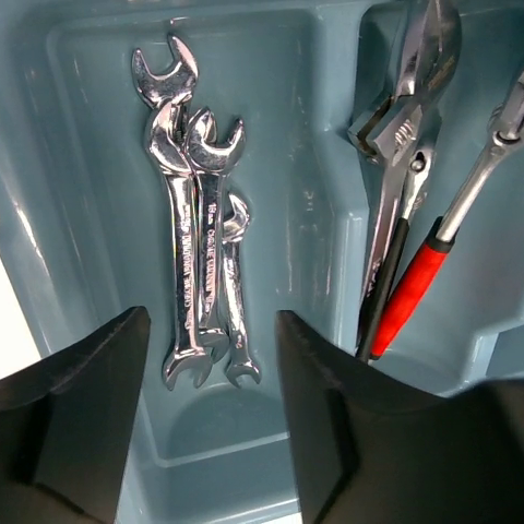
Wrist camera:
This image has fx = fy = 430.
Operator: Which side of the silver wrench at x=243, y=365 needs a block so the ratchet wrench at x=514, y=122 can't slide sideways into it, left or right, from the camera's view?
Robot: right
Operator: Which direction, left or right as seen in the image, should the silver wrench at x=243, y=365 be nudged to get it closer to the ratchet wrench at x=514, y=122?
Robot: right
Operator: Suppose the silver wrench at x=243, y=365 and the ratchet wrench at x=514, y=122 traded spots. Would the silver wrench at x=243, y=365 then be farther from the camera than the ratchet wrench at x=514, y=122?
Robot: no
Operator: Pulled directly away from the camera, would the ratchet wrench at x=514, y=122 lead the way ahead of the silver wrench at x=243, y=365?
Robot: no
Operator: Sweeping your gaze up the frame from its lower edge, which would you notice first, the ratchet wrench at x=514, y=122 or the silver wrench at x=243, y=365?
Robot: the silver wrench
